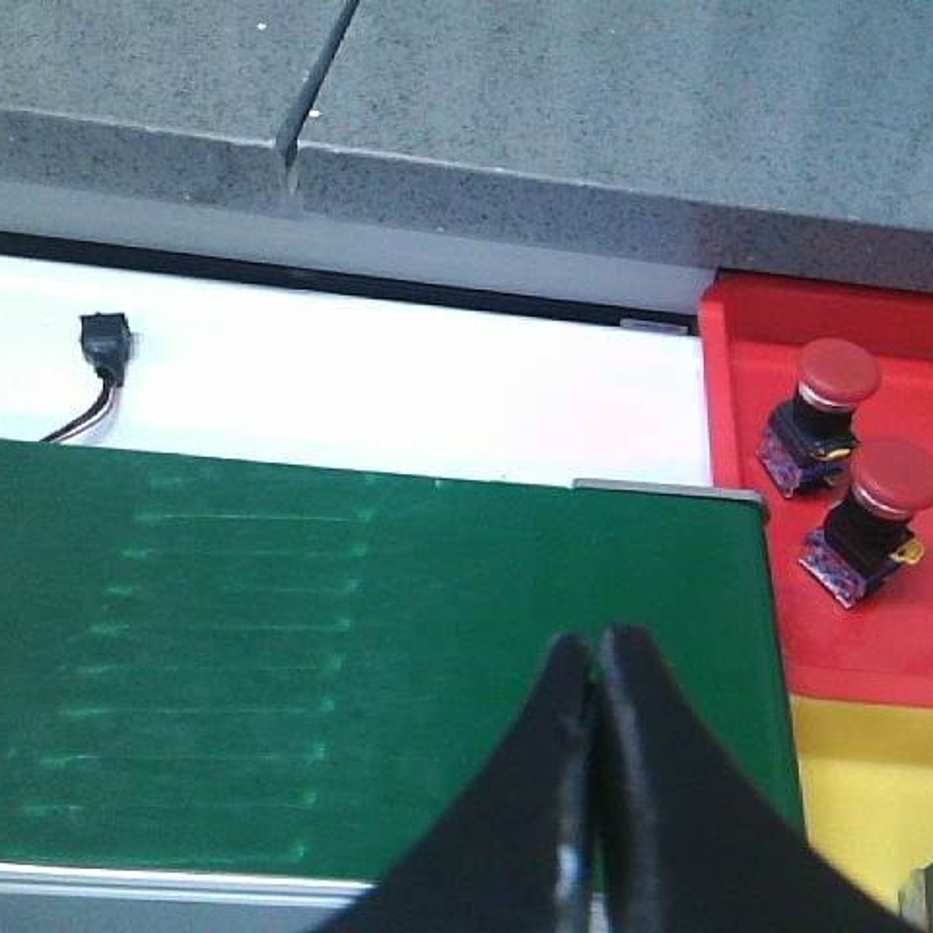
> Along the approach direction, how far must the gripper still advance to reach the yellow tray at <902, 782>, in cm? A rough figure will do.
The yellow tray at <902, 782>: 21 centimetres.
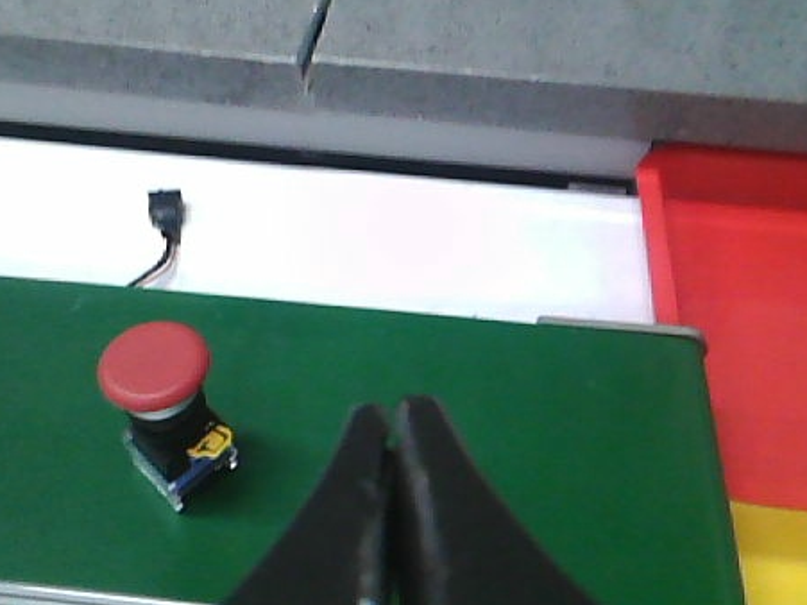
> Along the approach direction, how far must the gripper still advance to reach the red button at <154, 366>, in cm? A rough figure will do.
The red button at <154, 366>: 17 centimetres.
